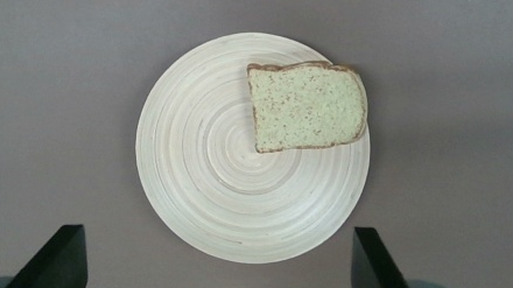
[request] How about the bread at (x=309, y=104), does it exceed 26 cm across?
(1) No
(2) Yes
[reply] 1
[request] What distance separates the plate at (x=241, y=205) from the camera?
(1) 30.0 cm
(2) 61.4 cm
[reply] 2
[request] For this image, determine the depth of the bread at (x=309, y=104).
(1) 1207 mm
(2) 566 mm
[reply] 2
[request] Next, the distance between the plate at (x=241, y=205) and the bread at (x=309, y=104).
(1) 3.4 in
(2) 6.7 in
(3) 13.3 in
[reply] 2
